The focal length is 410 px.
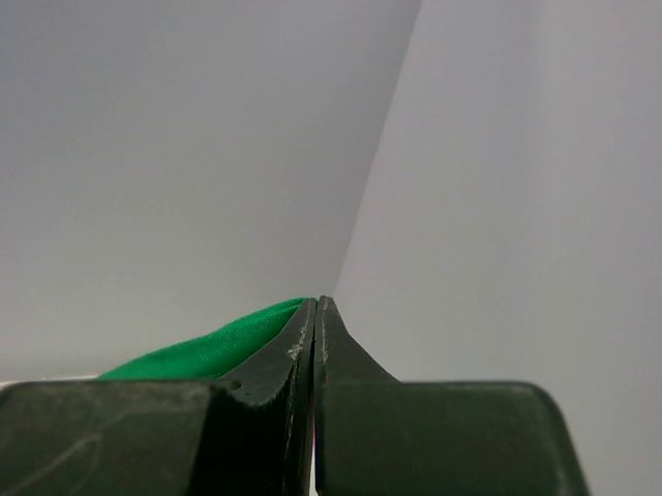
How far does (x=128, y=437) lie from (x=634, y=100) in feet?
1.393

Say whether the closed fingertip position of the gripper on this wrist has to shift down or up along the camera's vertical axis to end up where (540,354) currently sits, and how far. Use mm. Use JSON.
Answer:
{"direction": "down", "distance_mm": 90}

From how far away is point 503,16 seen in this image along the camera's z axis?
460mm

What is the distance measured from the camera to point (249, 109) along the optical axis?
2.069 feet

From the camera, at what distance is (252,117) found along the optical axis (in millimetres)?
640

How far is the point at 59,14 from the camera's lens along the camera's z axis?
19.48 inches

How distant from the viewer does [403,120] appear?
0.654 m

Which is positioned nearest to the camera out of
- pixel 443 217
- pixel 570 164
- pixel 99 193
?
pixel 570 164

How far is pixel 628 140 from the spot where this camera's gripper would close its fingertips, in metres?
0.334

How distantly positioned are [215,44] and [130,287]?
44.4 centimetres

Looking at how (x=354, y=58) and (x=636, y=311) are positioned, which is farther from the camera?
(x=354, y=58)

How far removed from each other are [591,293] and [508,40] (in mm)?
291

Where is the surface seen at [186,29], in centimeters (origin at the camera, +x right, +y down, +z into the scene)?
(-19.7, -29.8, 54.5)

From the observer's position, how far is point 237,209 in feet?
2.366

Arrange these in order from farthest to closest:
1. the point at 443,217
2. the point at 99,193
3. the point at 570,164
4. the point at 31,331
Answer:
the point at 31,331 > the point at 99,193 > the point at 443,217 > the point at 570,164

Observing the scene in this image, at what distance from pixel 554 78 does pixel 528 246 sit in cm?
17.1

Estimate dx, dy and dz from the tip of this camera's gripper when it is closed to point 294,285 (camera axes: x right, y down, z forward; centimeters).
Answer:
(-7.6, 5.4, 71.2)

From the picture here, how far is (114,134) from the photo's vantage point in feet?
1.936

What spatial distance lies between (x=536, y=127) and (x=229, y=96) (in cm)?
42.5

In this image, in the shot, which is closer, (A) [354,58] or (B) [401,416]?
(B) [401,416]

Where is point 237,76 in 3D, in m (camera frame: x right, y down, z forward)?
(-0.141, -0.257, 0.599)

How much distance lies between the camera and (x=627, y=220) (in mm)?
340

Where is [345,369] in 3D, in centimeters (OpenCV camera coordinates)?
(0.3, 2.4, 8.2)

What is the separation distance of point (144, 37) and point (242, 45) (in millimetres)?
128

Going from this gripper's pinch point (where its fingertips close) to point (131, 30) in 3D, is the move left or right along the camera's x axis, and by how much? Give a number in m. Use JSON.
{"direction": "left", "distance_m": 0.257}

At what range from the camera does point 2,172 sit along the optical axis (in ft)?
1.873

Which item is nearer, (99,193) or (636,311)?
(636,311)
